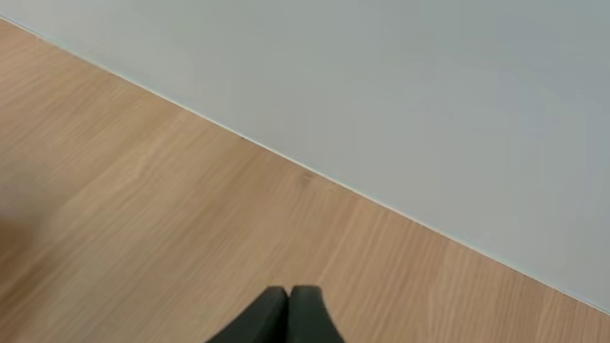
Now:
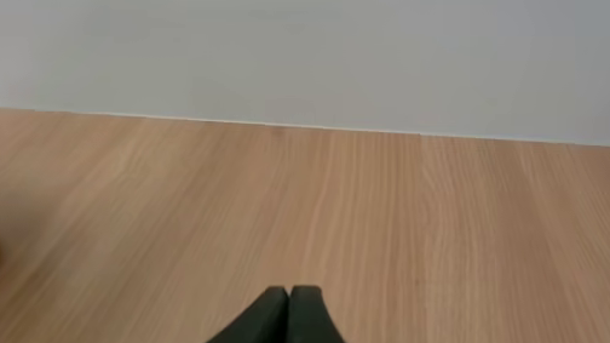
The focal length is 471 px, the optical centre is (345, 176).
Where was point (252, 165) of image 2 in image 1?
[261, 219]
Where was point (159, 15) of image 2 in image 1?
[213, 26]
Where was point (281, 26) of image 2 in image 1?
[335, 87]
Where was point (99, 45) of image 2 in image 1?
[151, 30]
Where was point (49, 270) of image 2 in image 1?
[25, 292]
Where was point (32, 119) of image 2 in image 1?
[77, 72]
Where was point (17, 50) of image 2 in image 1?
[74, 3]
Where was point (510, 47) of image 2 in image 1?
[580, 208]
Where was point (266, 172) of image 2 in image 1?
[270, 235]
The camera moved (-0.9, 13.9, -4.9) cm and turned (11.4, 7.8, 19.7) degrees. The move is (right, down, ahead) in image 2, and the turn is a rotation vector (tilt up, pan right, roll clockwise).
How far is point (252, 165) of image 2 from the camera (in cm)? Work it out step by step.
Same point in image 1: (261, 219)
Lens distortion: small
Without the rotation = (261, 219) rotated by (-11.4, -7.8, -19.7) degrees = (226, 358)
Shift in y = 358 - 165 = 193 px
Pixels from centre = 358 - 176 = 182 px
Depth = (focal length · move down - pixels from centre · move ahead) / shift = (471 · 13.9 - 182 · (-4.9)) / 193 = (6546.9 - (-891.8)) / 193 = 7438.7 / 193 = 38.5 cm
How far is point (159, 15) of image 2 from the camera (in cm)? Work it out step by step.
Same point in image 1: (213, 26)
Lens distortion: small
Without the rotation = (213, 26) rotated by (-11.4, -7.8, -19.7) degrees = (119, 182)
Shift in y = 182 - 15 = 167 px
Pixels from centre = 182 - 176 = 6 px
Depth = (focal length · move down - pixels from centre · move ahead) / shift = (471 · 13.9 - 6 · (-4.9)) / 167 = (6546.9 - (-29.4)) / 167 = 6576.3 / 167 = 39.4 cm
